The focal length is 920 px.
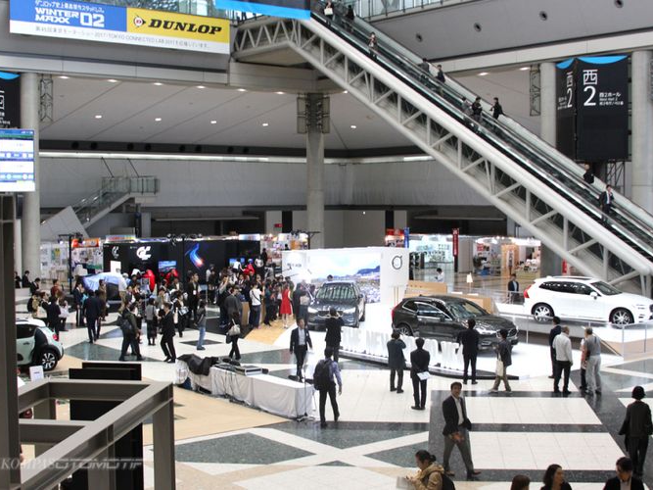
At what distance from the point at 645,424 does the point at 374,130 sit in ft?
130

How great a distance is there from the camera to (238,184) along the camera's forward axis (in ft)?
176

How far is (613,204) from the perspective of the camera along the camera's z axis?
26390mm

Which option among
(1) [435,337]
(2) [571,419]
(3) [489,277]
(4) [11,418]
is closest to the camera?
(4) [11,418]

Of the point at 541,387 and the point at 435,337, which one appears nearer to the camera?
the point at 541,387

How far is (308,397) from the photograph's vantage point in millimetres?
15194

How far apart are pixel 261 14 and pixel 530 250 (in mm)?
19421

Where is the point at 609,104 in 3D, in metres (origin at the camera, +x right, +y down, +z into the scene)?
(8.97, -4.45, 28.88)

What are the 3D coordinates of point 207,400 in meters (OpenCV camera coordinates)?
(-2.18, 2.84, 16.77)

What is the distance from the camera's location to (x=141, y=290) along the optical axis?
28.7 meters

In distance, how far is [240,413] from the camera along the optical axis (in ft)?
51.5

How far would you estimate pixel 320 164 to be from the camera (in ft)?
138

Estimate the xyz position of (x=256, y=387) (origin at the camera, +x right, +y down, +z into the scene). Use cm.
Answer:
(-123, 248, 1597)

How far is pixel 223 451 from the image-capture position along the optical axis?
1320 cm

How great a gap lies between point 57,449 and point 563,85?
93.6 ft

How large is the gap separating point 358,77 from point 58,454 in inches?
1147

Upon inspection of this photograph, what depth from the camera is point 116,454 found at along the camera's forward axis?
4.65 m

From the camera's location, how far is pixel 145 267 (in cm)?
3351

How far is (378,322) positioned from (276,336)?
10.4 feet

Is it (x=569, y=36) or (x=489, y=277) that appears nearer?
(x=569, y=36)

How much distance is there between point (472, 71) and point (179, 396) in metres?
20.3

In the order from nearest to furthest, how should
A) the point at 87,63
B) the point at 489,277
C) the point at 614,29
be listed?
the point at 614,29
the point at 87,63
the point at 489,277

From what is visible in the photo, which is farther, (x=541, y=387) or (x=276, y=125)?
(x=276, y=125)
